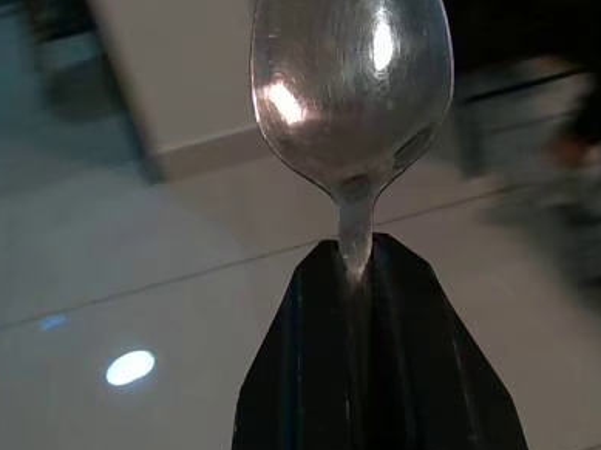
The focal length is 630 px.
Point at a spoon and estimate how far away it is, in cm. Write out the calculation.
Location: (351, 53)
Opposite edges: (252, 89), (451, 89)
Size in pixels = 451 - 252 = 199 px
Actual size ≈ 3.9 cm
Distance = focal length · actual size / size in pixels = 630 · 3.9 / 199 = 12.3 cm
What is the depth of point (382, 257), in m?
0.092
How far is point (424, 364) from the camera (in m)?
0.071
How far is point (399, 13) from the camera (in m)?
0.116
